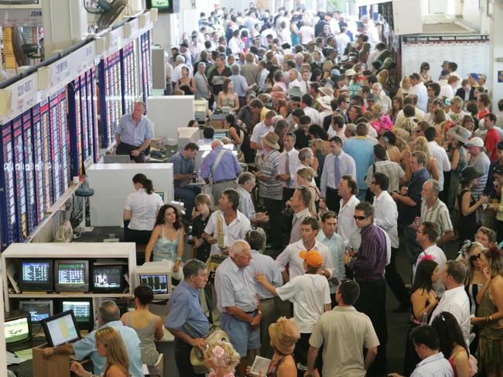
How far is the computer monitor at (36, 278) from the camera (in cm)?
1328.8
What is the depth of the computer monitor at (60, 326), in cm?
1233.3
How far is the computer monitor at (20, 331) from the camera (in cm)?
1290.7
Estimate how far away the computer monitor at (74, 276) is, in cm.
1334.2
